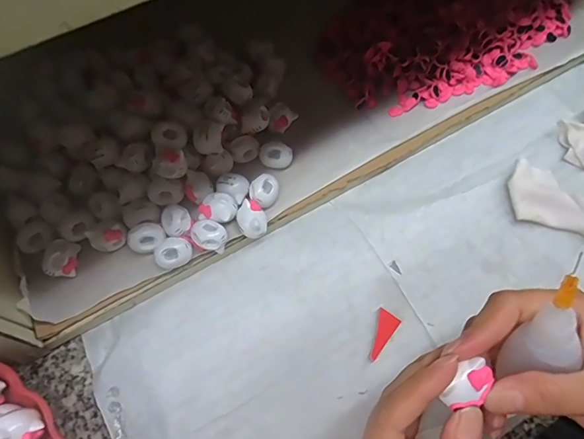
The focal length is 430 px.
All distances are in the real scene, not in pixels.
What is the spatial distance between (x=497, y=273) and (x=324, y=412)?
160mm

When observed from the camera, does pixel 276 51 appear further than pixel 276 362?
Yes

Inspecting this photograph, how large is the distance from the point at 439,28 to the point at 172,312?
0.326 metres

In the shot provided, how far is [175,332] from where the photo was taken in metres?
0.301

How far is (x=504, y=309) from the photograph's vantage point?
0.656ft

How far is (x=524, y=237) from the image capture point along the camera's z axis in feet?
1.071

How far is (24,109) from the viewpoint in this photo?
36.8 centimetres

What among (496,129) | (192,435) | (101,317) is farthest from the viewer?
(496,129)

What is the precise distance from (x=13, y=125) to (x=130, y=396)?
0.815 feet

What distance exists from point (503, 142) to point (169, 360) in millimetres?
324

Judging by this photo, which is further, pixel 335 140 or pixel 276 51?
pixel 276 51

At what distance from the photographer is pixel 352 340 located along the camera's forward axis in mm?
294

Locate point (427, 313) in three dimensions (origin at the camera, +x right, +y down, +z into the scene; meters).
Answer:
(0.096, 0.066, 0.301)

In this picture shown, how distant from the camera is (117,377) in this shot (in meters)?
0.289

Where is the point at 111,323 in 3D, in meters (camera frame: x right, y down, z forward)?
(-0.131, 0.075, 0.310)

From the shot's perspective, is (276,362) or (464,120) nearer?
(276,362)

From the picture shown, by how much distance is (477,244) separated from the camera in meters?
0.327

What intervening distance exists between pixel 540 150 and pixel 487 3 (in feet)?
0.466

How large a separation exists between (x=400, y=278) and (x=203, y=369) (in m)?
0.154

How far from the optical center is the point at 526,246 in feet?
1.064

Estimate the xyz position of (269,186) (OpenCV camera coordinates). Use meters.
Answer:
(-0.017, -0.025, 0.320)

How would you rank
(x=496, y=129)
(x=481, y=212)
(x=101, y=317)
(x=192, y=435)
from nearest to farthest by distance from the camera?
1. (x=192, y=435)
2. (x=101, y=317)
3. (x=481, y=212)
4. (x=496, y=129)

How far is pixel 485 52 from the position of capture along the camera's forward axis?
0.385m
